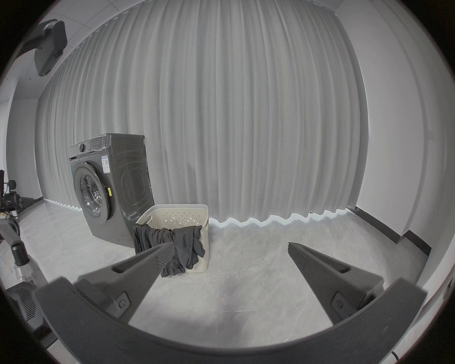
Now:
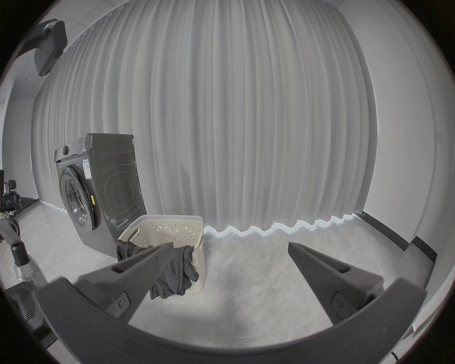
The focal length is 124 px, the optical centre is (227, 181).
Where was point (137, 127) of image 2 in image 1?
[148, 128]
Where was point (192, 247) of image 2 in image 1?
[200, 226]
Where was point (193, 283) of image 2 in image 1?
[200, 259]
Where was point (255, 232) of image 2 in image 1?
[253, 223]
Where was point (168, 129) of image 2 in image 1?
[176, 131]
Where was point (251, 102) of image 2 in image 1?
[249, 108]
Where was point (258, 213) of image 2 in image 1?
[256, 206]
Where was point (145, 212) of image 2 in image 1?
[155, 204]
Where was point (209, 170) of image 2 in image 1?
[213, 167]
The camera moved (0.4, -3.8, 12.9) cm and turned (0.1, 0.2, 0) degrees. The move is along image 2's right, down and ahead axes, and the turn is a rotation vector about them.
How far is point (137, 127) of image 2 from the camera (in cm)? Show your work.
Same point in image 1: (148, 128)
Lens distortion: too large to triangulate
Depth ≈ 76.3 cm
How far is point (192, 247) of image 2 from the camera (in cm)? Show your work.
Same point in image 1: (200, 226)
Lens distortion: too large to triangulate
Depth ≈ 41.1 cm
